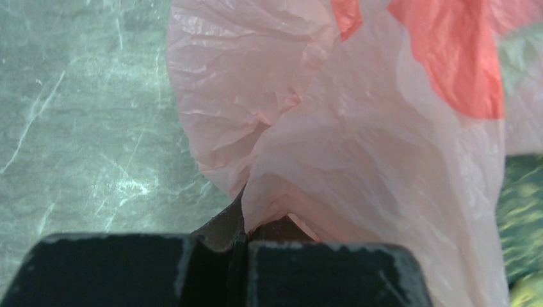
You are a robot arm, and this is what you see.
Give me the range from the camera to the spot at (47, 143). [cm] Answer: 20.0 centimeters
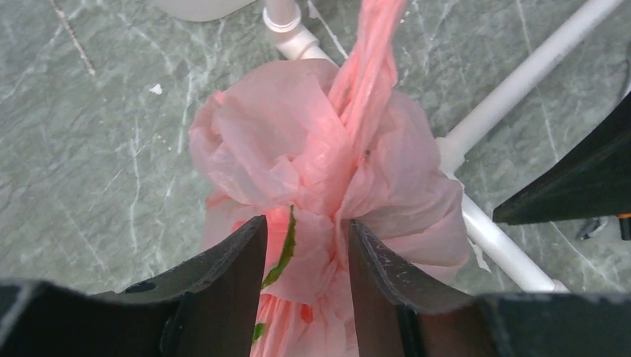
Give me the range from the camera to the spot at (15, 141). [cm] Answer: 34.6 centimeters
